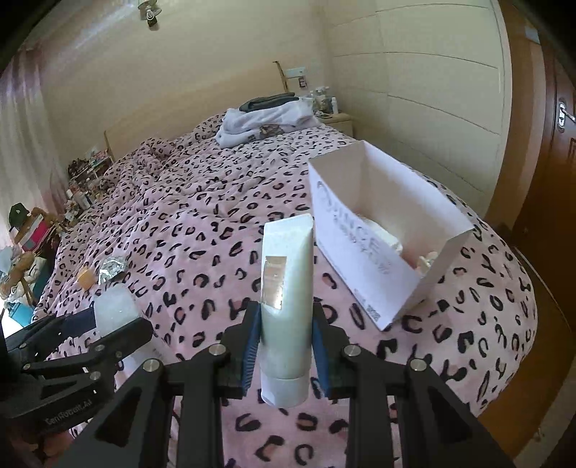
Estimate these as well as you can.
[request] Estimate the camera's range to the cream tube at x=284, y=355.
a: 187 mm
b: 102 mm
c: 56 mm
[reply] b
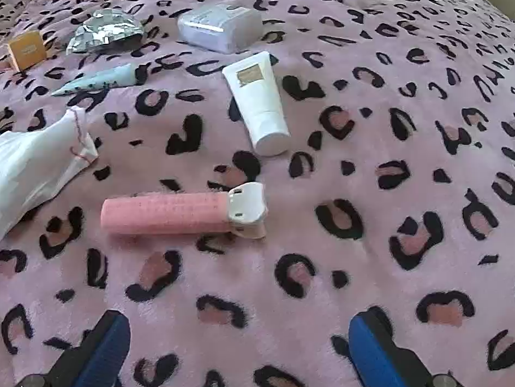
[request] Estimate the camera's range to the white tube at x=251, y=76.
a: 1709 mm
b: 921 mm
c: 496 mm
d: 268 mm
[reply] d
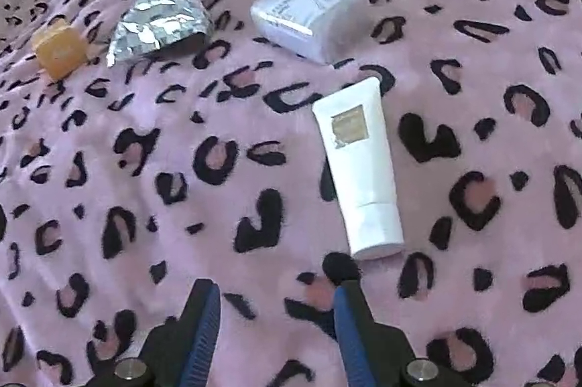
[request] Estimate the camera's range to the cream tube at x=348, y=116.
a: 337 mm
b: 239 mm
c: 120 mm
d: 169 mm
[reply] b
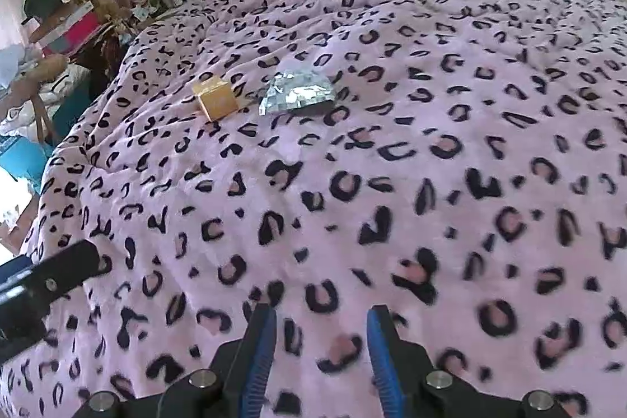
[request] Estimate the camera's range to the crinkled silver foil packet at x=293, y=88.
a: 1391 mm
b: 933 mm
c: 419 mm
d: 626 mm
[reply] c
